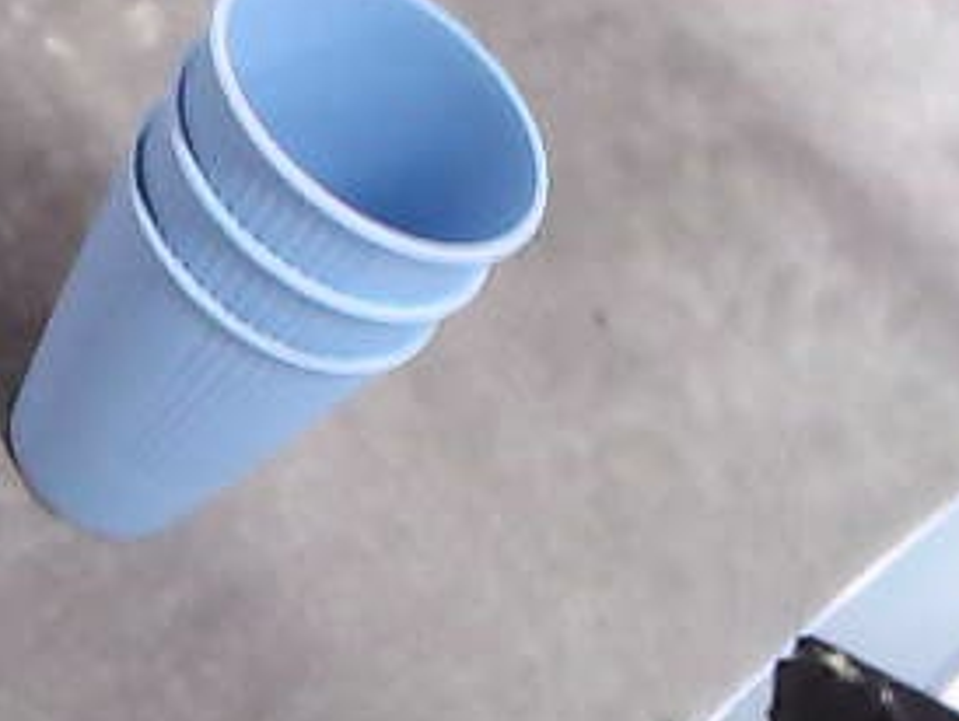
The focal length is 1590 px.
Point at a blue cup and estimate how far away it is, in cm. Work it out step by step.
Position in the image: (327, 323)
Edge pixels: (138, 158), (382, 352)
Span in pixels = √((382 - 138)² + (352 - 158)²) = 312 px
True span ≈ 6.8 cm
Depth = focal length · true span / span in pixels = 1590 · 6.8 / 312 = 34.7 cm
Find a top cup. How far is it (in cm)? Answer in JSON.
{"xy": [365, 138], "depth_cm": 38.3}
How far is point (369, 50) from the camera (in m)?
0.370
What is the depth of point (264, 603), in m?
0.439
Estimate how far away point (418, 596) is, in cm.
46.8
